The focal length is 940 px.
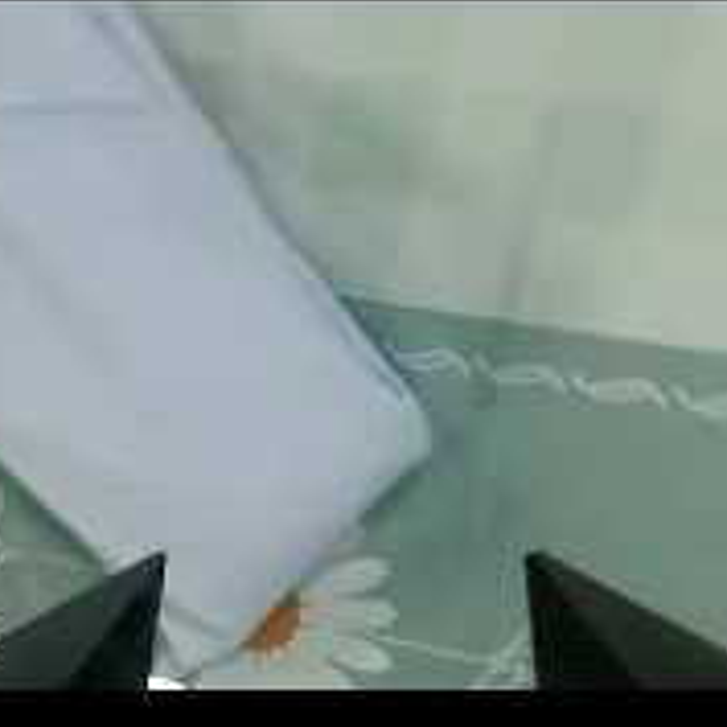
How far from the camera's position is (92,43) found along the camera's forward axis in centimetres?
37.8

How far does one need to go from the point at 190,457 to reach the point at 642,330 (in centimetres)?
18.8

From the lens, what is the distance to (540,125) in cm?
33.6

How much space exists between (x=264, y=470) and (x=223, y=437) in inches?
0.87

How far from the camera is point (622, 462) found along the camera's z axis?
343 mm

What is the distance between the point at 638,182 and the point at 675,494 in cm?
11.1

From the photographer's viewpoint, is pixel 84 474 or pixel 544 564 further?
pixel 84 474

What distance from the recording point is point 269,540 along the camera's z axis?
1.273 feet

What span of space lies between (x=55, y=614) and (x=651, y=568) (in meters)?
0.246

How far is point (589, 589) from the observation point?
0.571 ft

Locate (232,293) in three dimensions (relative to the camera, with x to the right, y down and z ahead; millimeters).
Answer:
(-53, -28, 377)

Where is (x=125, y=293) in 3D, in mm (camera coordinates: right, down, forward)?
(-99, -29, 391)

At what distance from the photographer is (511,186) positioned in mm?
342

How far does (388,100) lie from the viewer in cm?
35.1

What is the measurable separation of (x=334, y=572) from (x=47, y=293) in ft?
0.563

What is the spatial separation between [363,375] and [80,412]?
133 mm

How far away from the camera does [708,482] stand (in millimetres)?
334

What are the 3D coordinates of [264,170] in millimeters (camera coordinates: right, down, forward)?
(-39, -75, 370)

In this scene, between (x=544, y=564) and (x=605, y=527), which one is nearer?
(x=544, y=564)

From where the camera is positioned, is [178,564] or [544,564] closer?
[544,564]

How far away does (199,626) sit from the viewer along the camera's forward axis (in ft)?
1.332
